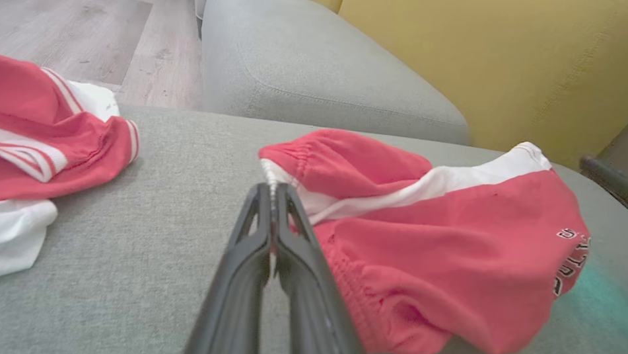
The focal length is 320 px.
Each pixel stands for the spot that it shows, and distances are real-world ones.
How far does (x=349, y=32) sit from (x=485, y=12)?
40.5 cm

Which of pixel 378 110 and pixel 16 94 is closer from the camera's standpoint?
pixel 16 94

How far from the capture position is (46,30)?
1.131 m

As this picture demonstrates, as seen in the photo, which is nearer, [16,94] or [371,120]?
[16,94]

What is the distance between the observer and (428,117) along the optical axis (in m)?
0.730

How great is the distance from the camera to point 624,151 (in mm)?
834

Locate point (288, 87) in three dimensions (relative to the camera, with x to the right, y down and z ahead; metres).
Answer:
(-0.046, -0.164, 0.585)

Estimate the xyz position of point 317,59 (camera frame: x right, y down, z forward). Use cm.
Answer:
(0.8, -24.7, 68.0)

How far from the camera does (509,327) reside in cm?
17.9

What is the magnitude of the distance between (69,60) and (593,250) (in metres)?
1.413

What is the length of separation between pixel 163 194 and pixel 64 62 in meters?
1.160

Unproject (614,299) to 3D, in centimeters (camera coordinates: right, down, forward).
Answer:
(26.5, 10.8, 31.1)

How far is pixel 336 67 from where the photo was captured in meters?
0.680

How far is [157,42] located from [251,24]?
0.863 meters

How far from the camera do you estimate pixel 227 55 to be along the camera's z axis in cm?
69.9

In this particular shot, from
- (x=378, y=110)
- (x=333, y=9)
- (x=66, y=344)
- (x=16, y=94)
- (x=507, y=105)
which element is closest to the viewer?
(x=66, y=344)

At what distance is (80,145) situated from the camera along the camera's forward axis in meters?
0.194

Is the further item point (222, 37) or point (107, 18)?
point (107, 18)

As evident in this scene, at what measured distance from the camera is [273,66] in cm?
60.7

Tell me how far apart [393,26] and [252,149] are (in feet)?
3.416

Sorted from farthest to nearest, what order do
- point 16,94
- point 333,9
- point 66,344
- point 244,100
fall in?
point 333,9, point 244,100, point 16,94, point 66,344

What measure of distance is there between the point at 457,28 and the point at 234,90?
2.194 ft

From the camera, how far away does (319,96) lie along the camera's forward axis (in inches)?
23.91
